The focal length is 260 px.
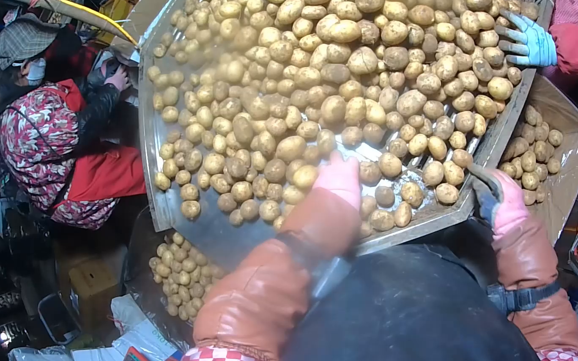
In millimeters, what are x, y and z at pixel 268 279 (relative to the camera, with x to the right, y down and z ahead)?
(-29, 124, 314)

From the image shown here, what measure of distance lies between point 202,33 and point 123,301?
4.121 ft

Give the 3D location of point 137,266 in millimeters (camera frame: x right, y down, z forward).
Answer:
(-547, 278, 765)

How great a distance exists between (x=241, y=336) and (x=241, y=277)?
3.28 inches

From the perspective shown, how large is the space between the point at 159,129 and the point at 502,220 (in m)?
0.855

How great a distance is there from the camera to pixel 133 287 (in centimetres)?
73.9

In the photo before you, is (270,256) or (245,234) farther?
(245,234)

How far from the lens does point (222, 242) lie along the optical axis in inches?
25.87

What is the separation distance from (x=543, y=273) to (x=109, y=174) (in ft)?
4.231

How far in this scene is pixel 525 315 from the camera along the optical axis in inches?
8.43

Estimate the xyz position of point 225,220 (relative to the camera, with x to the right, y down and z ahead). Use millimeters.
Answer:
(-163, 97, 638)

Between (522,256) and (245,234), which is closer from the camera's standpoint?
(522,256)

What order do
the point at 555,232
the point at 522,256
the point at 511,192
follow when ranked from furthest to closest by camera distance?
the point at 555,232 > the point at 511,192 > the point at 522,256

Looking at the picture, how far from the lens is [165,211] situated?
2.270ft

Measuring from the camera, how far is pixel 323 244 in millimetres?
361

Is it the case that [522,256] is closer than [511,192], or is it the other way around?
[522,256]

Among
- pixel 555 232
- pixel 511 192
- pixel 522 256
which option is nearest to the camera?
pixel 522 256

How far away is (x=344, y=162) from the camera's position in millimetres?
467

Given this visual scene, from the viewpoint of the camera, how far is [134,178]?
3.260 feet

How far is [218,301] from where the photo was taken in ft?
0.909

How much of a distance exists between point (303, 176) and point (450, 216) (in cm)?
30.7

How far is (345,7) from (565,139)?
2.384 feet

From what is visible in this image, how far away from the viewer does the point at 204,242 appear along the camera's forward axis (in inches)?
26.73
